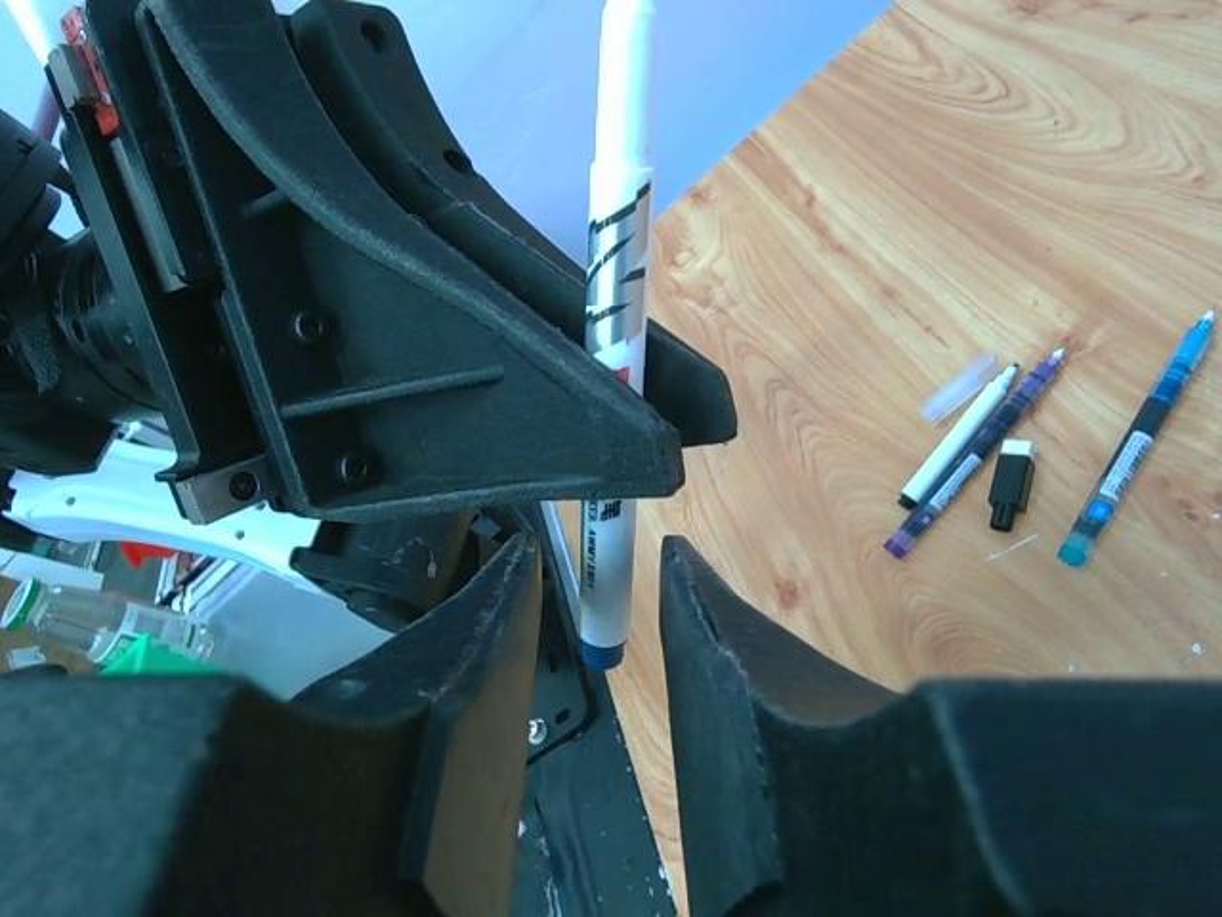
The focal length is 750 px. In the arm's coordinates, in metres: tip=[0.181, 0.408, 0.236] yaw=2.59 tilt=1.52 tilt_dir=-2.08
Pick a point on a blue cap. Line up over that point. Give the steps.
Blue cap: at (600, 658)
Going straight down, the gripper lands at: (573, 551)
Offset right in the picture ≈ -0.001 m
Offset up in the picture ≈ -0.019 m
Picture right, in the arm's axes = (cos(yaw), sin(yaw)) = (cos(2.59), sin(2.59)) = (-0.852, 0.524)
Picture up, in the arm's axes = (-sin(yaw), cos(yaw)) = (-0.524, -0.852)
Move = offset right × picture right + offset up × picture up = -0.001 × (-0.852, 0.524) + (-0.019) × (-0.524, -0.852) = (0.011, 0.016) m
Target = tip + move = (0.181, 0.408) + (0.011, 0.016) = (0.192, 0.424) m
Length of the move = √(0.011² + 0.016²) = 0.019 m
Lined up to begin with (within 0.02 m)? 0.019 < 0.02, so yes
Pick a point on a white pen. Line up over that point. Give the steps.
White pen: at (990, 396)
Going straight down, the gripper lands at: (573, 551)
Offset right in the picture ≈ 0.072 m
Offset up in the picture ≈ 0.152 m
Picture right, in the arm's axes = (cos(yaw), sin(yaw)) = (cos(2.59), sin(2.59)) = (-0.852, 0.524)
Picture up, in the arm's axes = (-sin(yaw), cos(yaw)) = (-0.524, -0.852)
Move = offset right × picture right + offset up × picture up = 0.072 × (-0.852, 0.524) + 0.152 × (-0.524, -0.852) = (-0.141, -0.092) m
Target = tip + move = (0.181, 0.408) + (-0.141, -0.092) = (0.040, 0.316) m
Length of the move = √((-0.141)² + (-0.092)²) = 0.168 m
Lined up to begin with (within 0.02 m)? 0.168 ≥ 0.02, so no
